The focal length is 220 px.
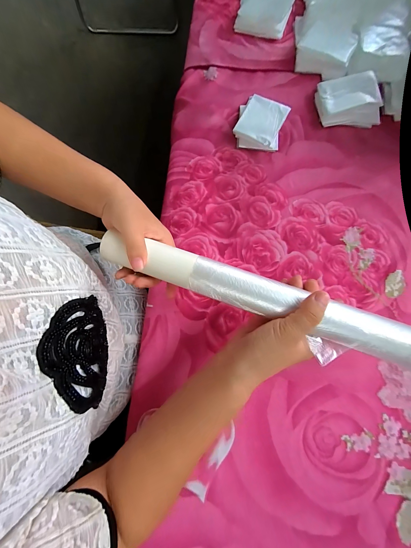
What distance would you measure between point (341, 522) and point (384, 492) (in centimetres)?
6.5

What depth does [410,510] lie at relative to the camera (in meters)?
0.264

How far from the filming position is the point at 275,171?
34.5 cm

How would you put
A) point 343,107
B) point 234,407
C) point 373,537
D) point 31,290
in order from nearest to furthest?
1. point 31,290
2. point 234,407
3. point 373,537
4. point 343,107

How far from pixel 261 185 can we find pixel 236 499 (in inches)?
17.00

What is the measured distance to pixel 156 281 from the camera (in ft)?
0.823

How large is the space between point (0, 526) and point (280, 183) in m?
0.435

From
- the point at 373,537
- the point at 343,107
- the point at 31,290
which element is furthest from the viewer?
the point at 343,107

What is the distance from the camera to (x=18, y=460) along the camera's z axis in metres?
0.139

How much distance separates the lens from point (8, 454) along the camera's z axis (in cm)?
13.8

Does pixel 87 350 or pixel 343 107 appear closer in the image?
pixel 87 350

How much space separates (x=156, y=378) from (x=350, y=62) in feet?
1.863

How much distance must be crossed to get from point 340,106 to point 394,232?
21.2 centimetres

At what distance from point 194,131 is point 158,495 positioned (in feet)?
1.595

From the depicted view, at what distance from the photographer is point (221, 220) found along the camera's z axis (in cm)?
33.6

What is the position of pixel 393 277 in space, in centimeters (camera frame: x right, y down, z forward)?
(27.2, 0.5, 31.3)

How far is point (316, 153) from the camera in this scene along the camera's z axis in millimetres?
349

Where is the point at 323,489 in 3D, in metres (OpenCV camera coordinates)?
(0.147, 0.269, 0.269)

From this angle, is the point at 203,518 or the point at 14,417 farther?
the point at 203,518

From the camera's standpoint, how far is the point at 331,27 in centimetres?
35.1

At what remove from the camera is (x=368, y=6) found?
35.8 centimetres

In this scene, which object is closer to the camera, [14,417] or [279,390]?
[14,417]

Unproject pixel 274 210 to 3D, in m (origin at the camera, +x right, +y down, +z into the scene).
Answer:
(0.107, -0.100, 0.337)
